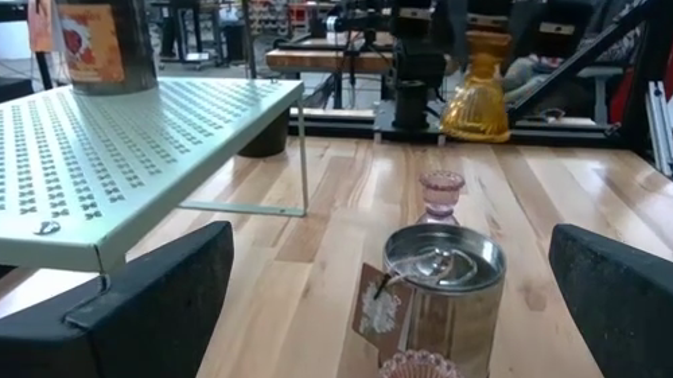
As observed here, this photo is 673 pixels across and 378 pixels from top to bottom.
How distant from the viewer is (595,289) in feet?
0.29

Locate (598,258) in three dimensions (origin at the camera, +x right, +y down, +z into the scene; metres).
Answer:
(0.054, 0.014, 0.087)

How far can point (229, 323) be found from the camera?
1.140 ft

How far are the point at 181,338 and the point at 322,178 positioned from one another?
0.52m

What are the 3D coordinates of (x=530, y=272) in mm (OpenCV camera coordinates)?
(181, 77, 397)

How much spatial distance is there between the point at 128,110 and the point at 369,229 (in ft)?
0.85

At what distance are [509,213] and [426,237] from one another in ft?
0.85

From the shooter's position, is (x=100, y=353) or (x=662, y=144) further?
(x=662, y=144)

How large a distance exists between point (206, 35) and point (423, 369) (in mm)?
4927

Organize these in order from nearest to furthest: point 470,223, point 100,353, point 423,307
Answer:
point 100,353 < point 423,307 < point 470,223

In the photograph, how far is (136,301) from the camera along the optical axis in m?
0.07

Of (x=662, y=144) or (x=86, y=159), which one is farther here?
(x=662, y=144)

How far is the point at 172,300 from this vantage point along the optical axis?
8.0 centimetres

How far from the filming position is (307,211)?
517 mm

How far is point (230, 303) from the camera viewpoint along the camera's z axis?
1.212 ft

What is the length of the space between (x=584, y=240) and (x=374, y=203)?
0.44 metres

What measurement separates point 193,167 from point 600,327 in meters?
0.21

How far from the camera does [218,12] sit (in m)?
4.46

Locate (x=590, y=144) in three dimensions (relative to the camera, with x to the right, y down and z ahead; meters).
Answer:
(0.431, -0.075, 0.714)

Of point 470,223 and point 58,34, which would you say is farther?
point 470,223

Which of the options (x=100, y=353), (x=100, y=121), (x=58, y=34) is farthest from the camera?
(x=58, y=34)

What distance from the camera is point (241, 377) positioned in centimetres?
29.9

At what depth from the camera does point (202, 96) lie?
15.58 inches
